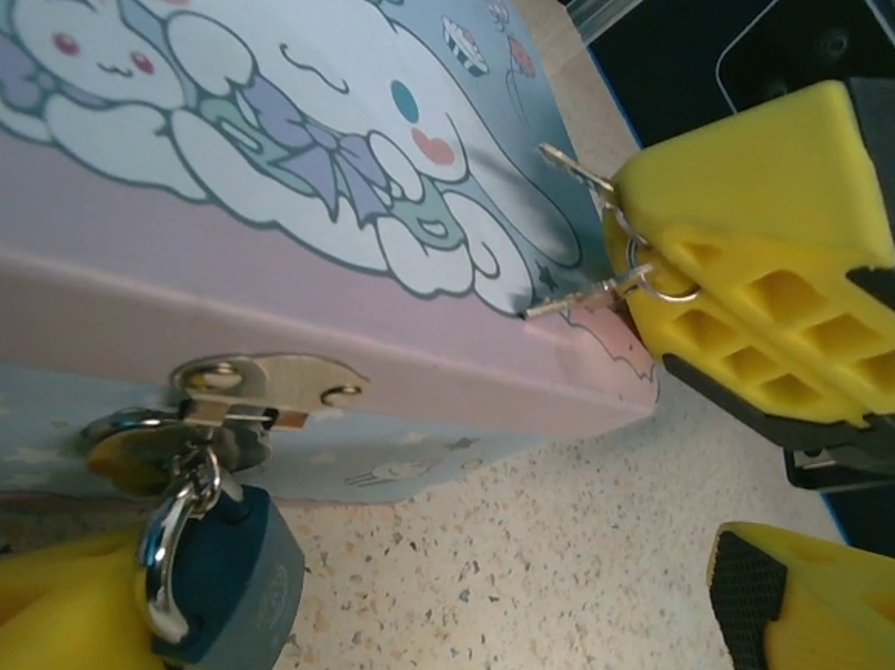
Moving the padlock at column 216, row 590 over to the key at column 548, row 308 requires a horizontal shift in the frame to the right.
The hasp at column 252, row 394 is the target; the vertical direction the pale blue tin at column 260, row 134 needs to travel in the image is down.
the key at column 548, row 308 is the destination; in depth from the camera, the pale blue tin at column 260, row 134 goes farther
the depth move for the hasp at column 252, row 394 to reach the key at column 548, row 308, relative to the camera, is farther
Carrying the pale blue tin at column 260, row 134 to the key at column 548, row 308 means a horizontal move to the right in the frame.
